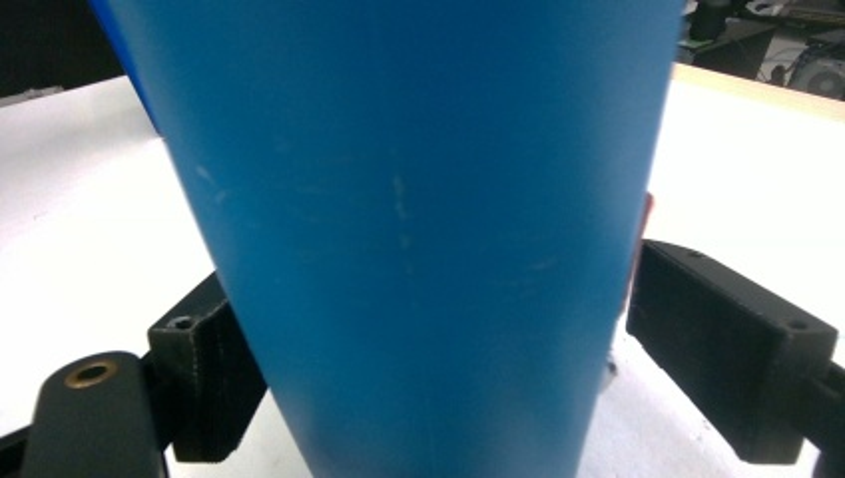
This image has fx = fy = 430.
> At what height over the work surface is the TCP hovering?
6.2 centimetres
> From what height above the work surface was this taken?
13.9 centimetres
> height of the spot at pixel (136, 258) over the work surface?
0.0 centimetres
